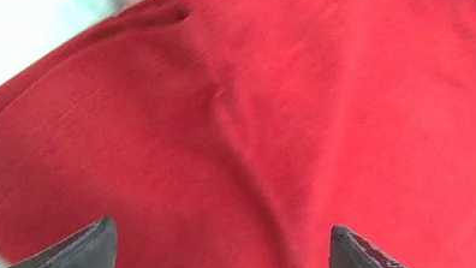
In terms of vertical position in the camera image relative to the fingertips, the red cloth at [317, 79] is further up.
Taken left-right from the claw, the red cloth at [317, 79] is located 4.7 cm right.
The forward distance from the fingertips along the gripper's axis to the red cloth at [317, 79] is 12.6 cm.
